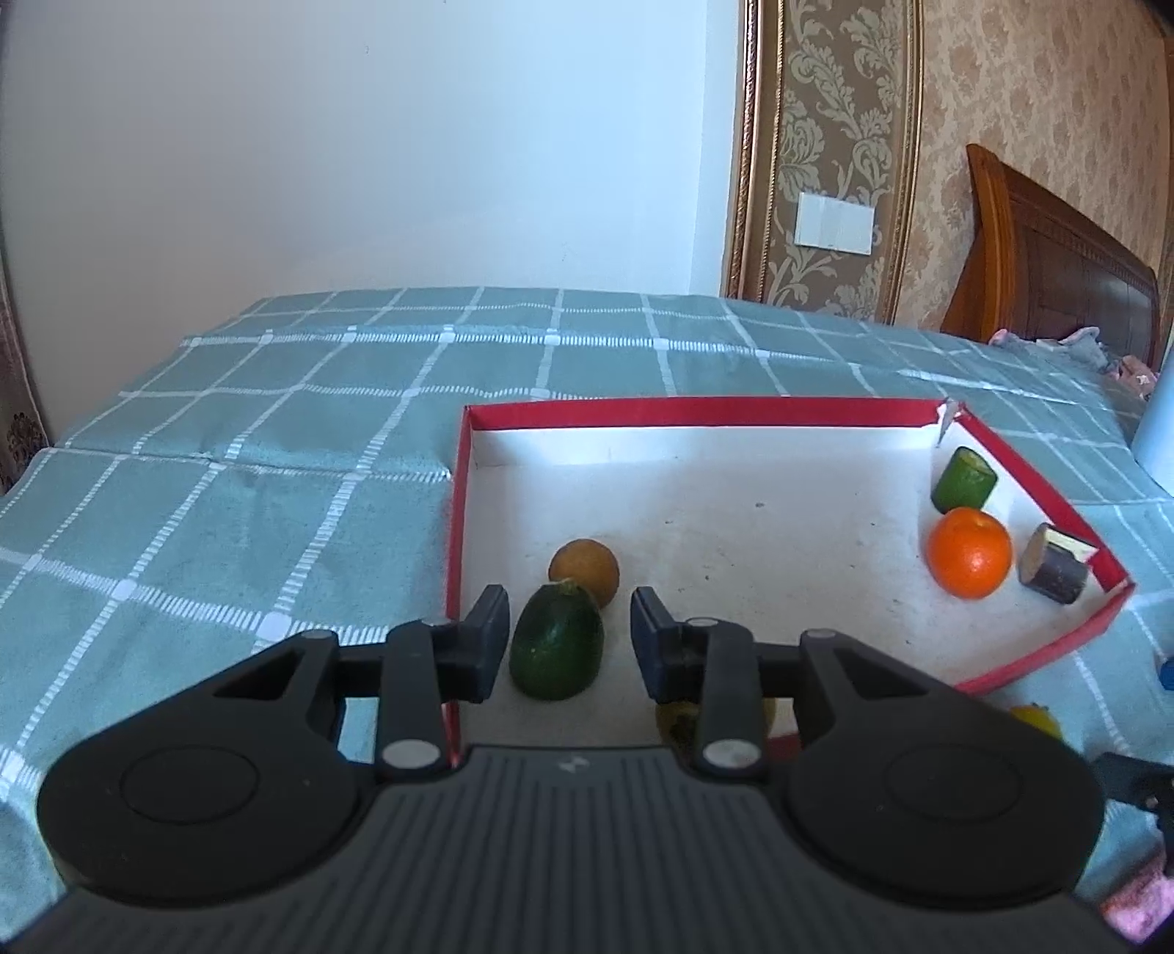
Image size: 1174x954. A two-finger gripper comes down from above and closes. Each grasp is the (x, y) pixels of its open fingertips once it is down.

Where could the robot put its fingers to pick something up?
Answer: [[898, 537], [1020, 602]]

